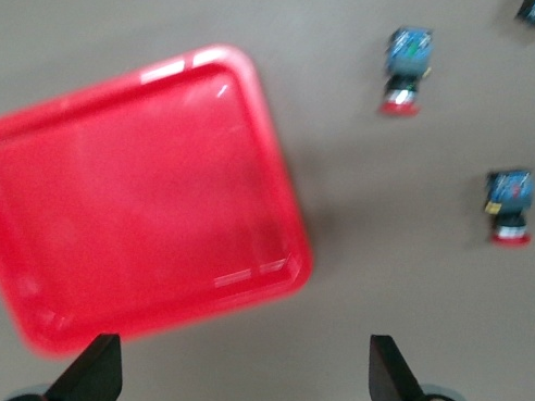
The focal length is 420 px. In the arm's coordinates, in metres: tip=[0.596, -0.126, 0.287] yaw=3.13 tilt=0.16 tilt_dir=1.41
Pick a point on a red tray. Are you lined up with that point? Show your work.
Red tray: pixel (125, 204)
Where the gripper would land: (269, 177)
Gap right in the picture ≈ -0.157 m
Gap up in the picture ≈ -0.028 m
Picture right, in the arm's axes = (cos(yaw), sin(yaw)) = (cos(3.13), sin(3.13)) = (-1.000, 0.012)
Picture up, in the arm's axes = (-sin(yaw), cos(yaw)) = (-0.012, -1.000)
Move = gap right × picture right + gap up × picture up = -0.157 × (-1.000, 0.012) + (-0.028) × (-0.012, -1.000) = (0.157, 0.026) m
Target = tip + move = (0.596, -0.126) + (0.157, 0.026) = (0.753, -0.100) m
Distance to move = √(0.157² + 0.026²) = 0.159 m
Lined up (within 0.02 m)? 0.159 ≥ 0.02, so no
